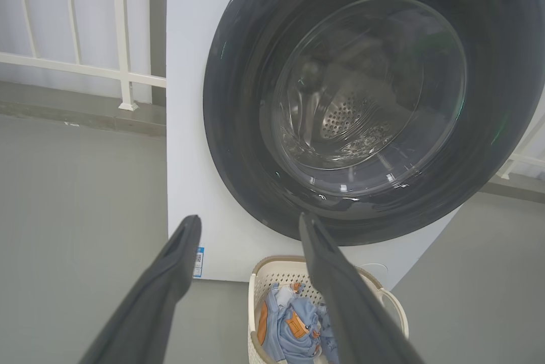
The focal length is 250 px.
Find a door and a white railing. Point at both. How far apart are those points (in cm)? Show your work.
Door: pixel (236, 126), depth: about 34.8 cm
White railing: pixel (123, 55), depth: about 95.0 cm
Gap in the image plane: about 62.6 cm
Depth gap = 95.0 - 34.8 = 60.2 cm
Straight-line distance = sqrt(gap in the image plane^2 + depth gap^2) = sqrt(62.6^2 + 60.2^2) = 86.8 cm
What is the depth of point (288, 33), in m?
0.305
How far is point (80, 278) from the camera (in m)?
0.528
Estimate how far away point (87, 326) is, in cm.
45.6
